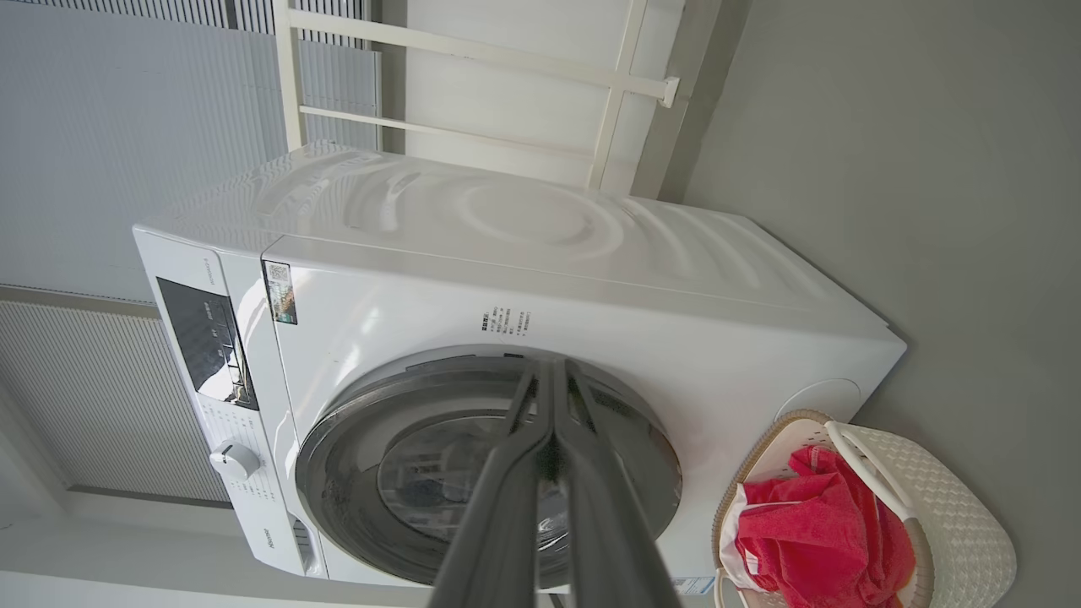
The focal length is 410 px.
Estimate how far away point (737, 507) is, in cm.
54.2
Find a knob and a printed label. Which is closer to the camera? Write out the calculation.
Knob: at (234, 461), depth ≈ 51.5 cm
Printed label: at (279, 277), depth ≈ 38.5 cm
Compare the depths: 38.5 < 51.5
Closer to the camera: printed label
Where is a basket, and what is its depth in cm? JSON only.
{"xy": [966, 558], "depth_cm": 31.0}
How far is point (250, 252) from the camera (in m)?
0.38
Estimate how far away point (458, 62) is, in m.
1.13
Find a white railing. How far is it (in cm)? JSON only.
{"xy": [621, 87], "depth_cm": 112.3}
